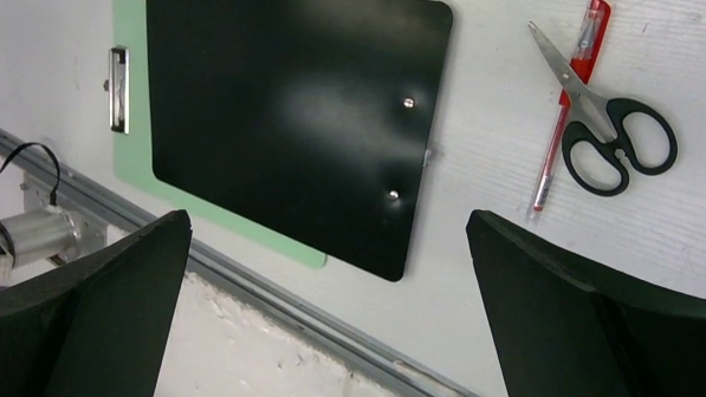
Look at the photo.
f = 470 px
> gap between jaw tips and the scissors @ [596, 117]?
approx. 20.9 cm
